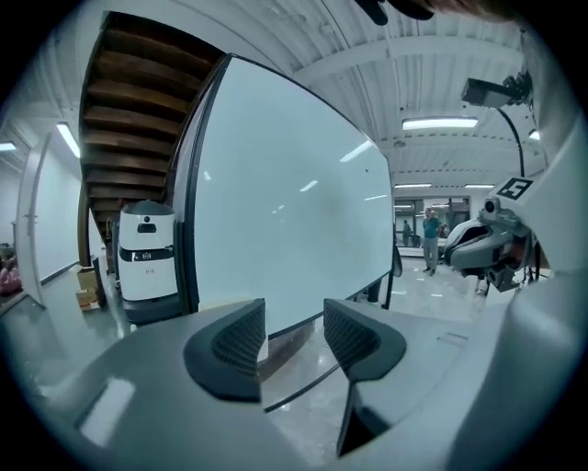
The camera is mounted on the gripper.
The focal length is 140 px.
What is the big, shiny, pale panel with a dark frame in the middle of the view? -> It looks like a large whiteboard.
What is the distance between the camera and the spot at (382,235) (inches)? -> About 31.1 inches
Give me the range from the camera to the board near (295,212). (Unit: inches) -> About 15.5 inches
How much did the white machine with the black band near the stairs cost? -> I can't tell its price from the photo.
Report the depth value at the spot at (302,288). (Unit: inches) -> About 16.2 inches
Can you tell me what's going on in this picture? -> A wide-angle view from a robot gripper shows its two dark ridged fingers in front of a large whiteboard, with a white robot-like machine and wooden stairs to the left, and a person and robotic equipment to the right in a bright indoor space.
